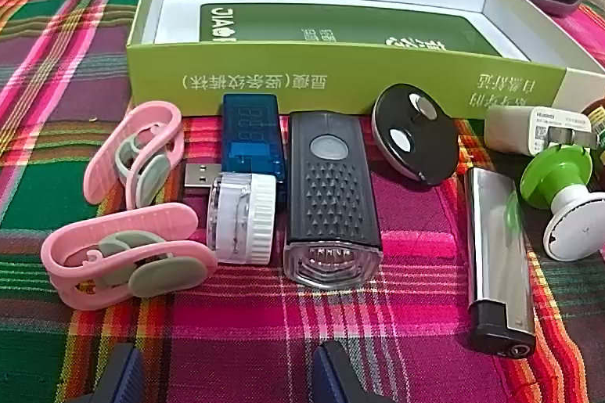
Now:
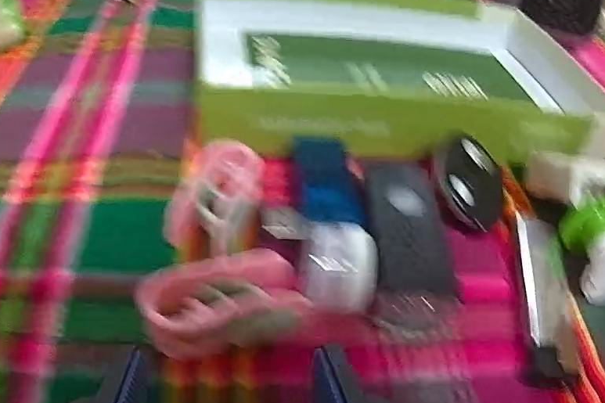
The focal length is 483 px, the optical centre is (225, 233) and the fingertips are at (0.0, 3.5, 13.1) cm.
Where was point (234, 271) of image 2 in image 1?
[139, 223]
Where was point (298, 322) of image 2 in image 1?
[202, 273]
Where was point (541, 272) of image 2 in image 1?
[495, 228]
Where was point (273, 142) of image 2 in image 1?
[206, 101]
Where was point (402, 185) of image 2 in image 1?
[328, 135]
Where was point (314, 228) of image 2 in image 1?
[223, 179]
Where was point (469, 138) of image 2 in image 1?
[416, 89]
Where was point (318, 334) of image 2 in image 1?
[226, 287]
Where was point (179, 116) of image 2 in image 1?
[125, 85]
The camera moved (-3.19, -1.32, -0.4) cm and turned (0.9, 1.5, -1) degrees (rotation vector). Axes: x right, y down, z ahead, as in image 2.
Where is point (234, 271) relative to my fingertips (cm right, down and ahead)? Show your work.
Same point in image 1: (139, 223)
Lens distortion: small
Corrected for the turn = (139, 223) rotated by (-0.9, -1.5, 1) degrees = (126, 229)
Shift in x = 126 − 234 = -108 px
Pixels from centre = 126 − 225 = -99 px
Depth = (focal length × move right − pixels from centre × move ahead) / shift = (483 × (-3.19) − (-99) × (-0.4)) / (-108) = (-1540.77 − 39.6) / (-108) = -1580.37 / (-108) = 14.6 cm
Right of the camera = (x − centre x) × depth / focal length = (234 − 225) × 14.6 / 483 = 0.3 cm
Down from the camera = (y − centre y) × depth / focal length = (271 − 233) × 14.6 / 483 = 1.1 cm
Offset = (right, down, depth) − fingertips = (0.3, 1.1, 14.6) − (0.0, 3.5, 13.1) = (0.3, -2.4, 1.5) cm
Between the fingers? no
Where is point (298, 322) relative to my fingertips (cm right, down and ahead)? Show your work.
Same point in image 1: (202, 273)
Lens distortion: small
Corrected for the turn = (202, 273) rotated by (-0.9, -1.5, 1) degrees = (189, 280)
Shift in x = 189 − 298 = -109 px
Pixels from centre = 189 − 225 = -36 px
Depth = (focal length × move right − pixels from centre × move ahead) / shift = (483 × (-3.19) − (-36) × (-0.4)) / (-109) = (-1540.77 − 14.4) / (-109) = -1555.17 / (-109) = 14.3 cm
Right of the camera = (x − centre x) × depth / focal length = (298 − 225) × 14.3 / 483 = 2.2 cm
Down from the camera = (y − centre y) × depth / focal length = (322 − 233) × 14.3 / 483 = 2.6 cm
Offset = (right, down, depth) − fingertips = (2.2, 2.6, 14.3) − (0.0, 3.5, 13.1) = (2.2, -0.9, 1.2) cm
Between the fingers? maybe
